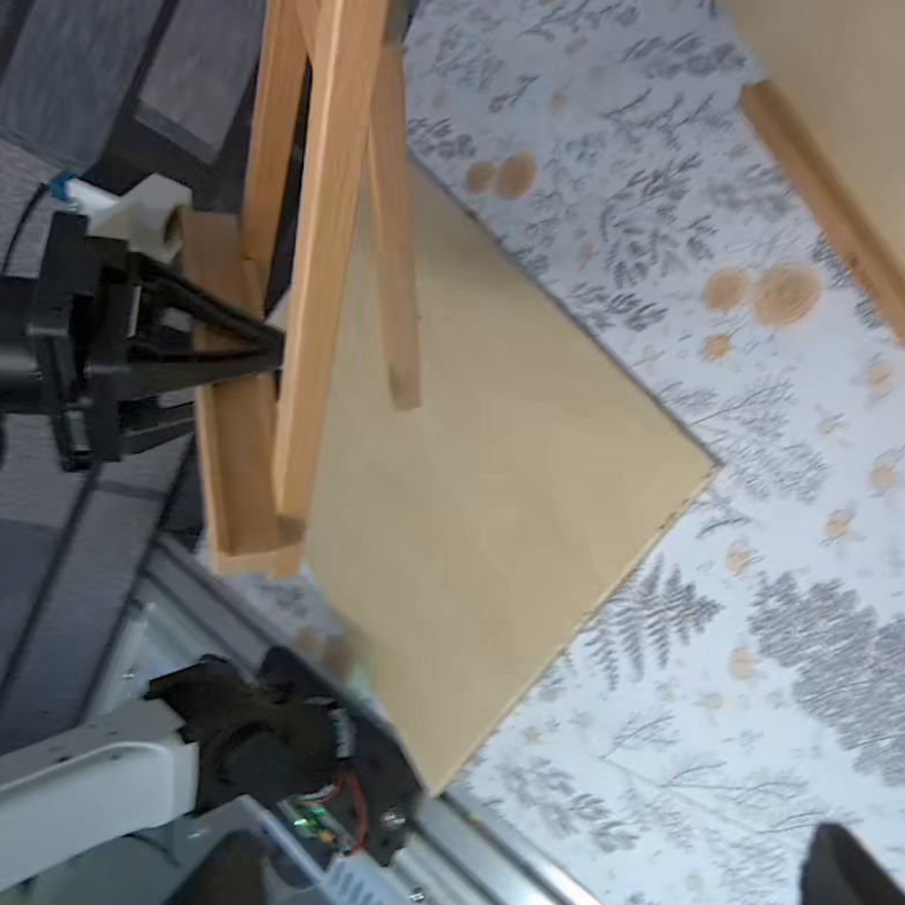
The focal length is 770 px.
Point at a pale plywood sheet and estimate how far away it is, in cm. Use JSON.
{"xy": [496, 500], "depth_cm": 56.5}
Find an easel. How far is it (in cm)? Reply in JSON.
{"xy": [244, 528], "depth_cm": 32.3}
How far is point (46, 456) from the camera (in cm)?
68.5
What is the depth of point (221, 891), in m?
0.081
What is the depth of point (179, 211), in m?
0.389
